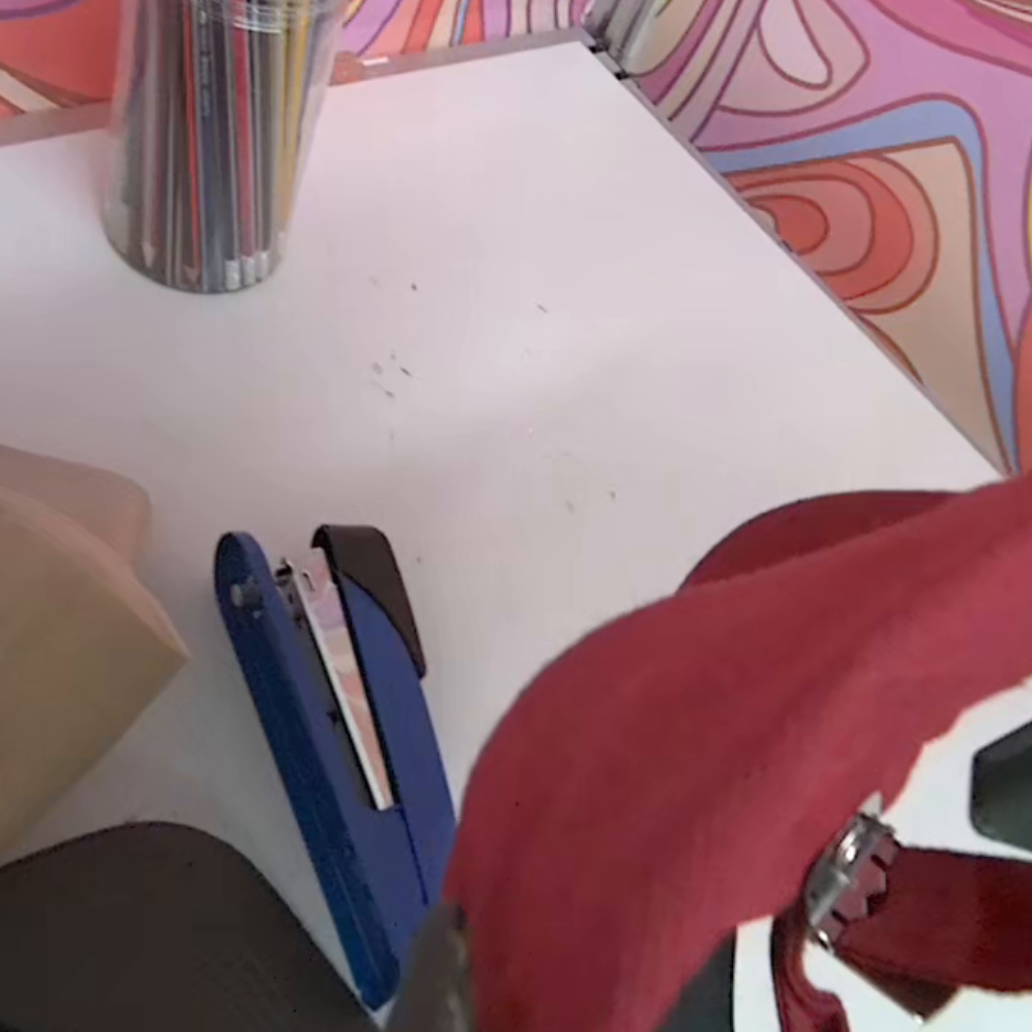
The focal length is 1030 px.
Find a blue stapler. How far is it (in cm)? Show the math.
Position in the image: (317, 616)
Opposite edges: (283, 777), (432, 728)
Apparent span = √((432 - 283)² + (777 - 728)²) = 157 px
True span ≈ 5.2 cm
Distance from the camera = focal length · true span / apparent span = 1030 · 5.2 / 157 = 34.1 cm
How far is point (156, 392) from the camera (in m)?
0.44
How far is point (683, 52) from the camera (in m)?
0.78
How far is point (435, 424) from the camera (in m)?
0.48
